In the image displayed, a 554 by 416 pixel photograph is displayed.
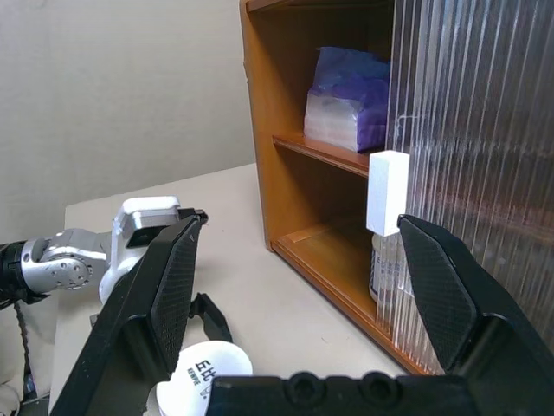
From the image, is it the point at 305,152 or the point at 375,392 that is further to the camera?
the point at 305,152

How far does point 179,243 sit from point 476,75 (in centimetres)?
17.3

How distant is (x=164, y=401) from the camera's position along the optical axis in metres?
0.202

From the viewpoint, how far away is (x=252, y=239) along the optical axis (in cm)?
50.5

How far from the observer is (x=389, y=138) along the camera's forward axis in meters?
0.234

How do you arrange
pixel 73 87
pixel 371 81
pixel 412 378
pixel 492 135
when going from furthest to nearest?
pixel 73 87
pixel 371 81
pixel 492 135
pixel 412 378

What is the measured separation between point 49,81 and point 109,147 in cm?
20.3

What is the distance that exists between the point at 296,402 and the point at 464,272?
4.7cm

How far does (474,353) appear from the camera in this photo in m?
0.071

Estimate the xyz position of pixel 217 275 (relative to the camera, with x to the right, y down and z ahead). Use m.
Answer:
(-0.069, 0.087, 0.435)

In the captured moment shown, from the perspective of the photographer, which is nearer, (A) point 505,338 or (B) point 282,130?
(A) point 505,338

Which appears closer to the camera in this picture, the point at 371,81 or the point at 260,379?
the point at 260,379

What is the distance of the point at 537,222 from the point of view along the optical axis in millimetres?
172

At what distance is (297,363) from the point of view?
0.998ft

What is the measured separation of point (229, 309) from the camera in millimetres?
377

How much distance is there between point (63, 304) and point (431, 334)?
43.3 centimetres

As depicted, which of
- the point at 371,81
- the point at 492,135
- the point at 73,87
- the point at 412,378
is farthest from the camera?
the point at 73,87

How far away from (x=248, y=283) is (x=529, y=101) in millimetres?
330

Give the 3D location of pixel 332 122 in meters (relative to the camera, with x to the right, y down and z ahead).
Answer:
(0.061, -0.084, 0.344)

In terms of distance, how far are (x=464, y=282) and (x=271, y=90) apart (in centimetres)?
34.8

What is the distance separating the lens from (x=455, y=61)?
0.181 meters

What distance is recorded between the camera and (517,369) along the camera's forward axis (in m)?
0.063

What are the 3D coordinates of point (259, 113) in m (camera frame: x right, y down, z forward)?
(-0.015, -0.107, 0.390)
